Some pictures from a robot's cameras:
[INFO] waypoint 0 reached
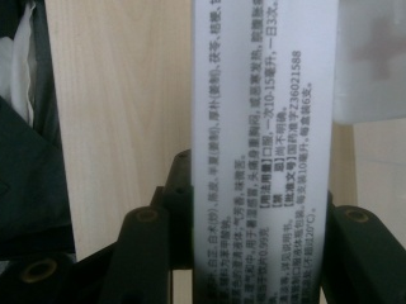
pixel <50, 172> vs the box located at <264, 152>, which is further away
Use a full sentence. Of pixel <50, 172> and the box located at <264, 152>, the more remote from the camera is pixel <50, 172>.
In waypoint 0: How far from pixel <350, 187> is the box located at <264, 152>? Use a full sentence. From the box located at <264, 152> to pixel <350, 187> it is 17.9 centimetres.
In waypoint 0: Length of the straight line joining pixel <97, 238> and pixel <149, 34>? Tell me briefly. The straight-line distance between pixel <97, 238> and pixel <149, 34> is 15.6 centimetres.
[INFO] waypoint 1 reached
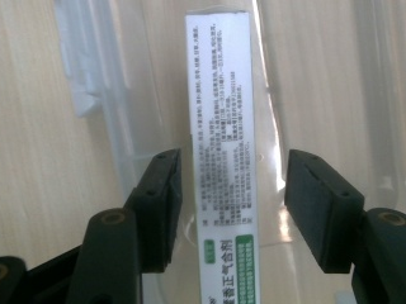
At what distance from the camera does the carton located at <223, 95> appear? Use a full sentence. Along the camera's viewing axis, the carton located at <223, 95> is 11.5 centimetres out.
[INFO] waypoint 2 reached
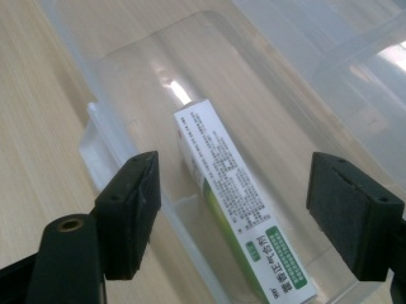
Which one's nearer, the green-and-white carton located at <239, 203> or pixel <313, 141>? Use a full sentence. Of the green-and-white carton located at <239, 203> and pixel <313, 141>, the camera is closer to the green-and-white carton located at <239, 203>.
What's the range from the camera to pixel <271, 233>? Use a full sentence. As far as I can tell, pixel <271, 233> is 16.1 centimetres from the camera.
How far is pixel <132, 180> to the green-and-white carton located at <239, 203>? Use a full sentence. Pixel <132, 180> and the green-and-white carton located at <239, 203> sit about 10.0 centimetres from each other.
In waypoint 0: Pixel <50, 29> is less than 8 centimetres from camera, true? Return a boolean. false
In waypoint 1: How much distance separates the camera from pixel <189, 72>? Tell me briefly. Along the camera's viewing axis, pixel <189, 72> is 11.5 centimetres out.
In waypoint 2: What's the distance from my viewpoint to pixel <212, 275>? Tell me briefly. In camera coordinates, pixel <212, 275> has a depth of 15.2 centimetres.
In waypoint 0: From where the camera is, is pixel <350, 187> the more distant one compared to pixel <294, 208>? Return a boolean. true
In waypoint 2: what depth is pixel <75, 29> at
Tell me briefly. Along the camera's viewing axis, pixel <75, 29> is 33.3 centimetres out.
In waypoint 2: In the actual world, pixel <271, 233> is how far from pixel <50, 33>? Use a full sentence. The real-world distance between pixel <271, 233> and pixel <50, 33> is approximately 33.9 centimetres.
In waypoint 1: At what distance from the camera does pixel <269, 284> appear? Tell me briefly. The image puts pixel <269, 284> at a depth of 22.8 centimetres.
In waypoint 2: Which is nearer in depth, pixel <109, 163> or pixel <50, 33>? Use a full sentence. Weighing pixel <109, 163> against pixel <50, 33> for camera distance, the nearer is pixel <109, 163>.
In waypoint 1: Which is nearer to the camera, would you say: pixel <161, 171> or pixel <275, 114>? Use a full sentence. Of pixel <161, 171> and pixel <275, 114>, the lower depth value goes to pixel <161, 171>.
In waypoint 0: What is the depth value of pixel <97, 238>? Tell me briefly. Pixel <97, 238> is at a depth of 21.2 centimetres.
